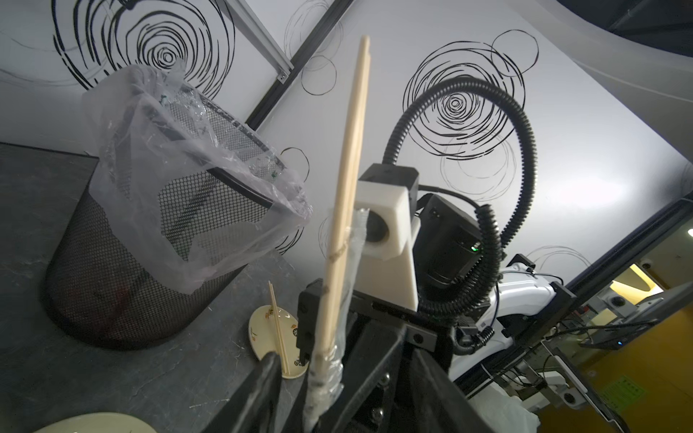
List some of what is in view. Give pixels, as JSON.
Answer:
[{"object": "lined mesh bin", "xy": [112, 292]}]

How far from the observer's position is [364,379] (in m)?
0.111

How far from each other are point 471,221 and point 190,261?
269 millimetres

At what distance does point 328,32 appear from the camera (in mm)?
754

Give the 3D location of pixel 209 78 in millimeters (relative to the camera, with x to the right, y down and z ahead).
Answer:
(-339, -332, 609)

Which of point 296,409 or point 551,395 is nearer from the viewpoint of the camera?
point 296,409

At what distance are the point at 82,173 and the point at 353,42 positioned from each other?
0.738 metres

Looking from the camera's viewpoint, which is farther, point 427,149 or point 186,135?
point 427,149

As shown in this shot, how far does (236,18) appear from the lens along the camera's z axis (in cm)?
54.4

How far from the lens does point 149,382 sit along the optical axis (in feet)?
0.990

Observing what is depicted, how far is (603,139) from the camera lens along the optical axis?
24.91 inches

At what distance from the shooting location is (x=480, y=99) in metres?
0.687

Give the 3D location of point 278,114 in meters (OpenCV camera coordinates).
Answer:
(-0.221, -0.329, 0.810)

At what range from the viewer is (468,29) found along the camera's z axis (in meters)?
0.684

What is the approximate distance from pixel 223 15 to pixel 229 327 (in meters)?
0.612

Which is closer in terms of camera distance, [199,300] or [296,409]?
[296,409]

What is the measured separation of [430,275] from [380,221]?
0.112 meters

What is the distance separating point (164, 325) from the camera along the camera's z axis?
31.0 centimetres
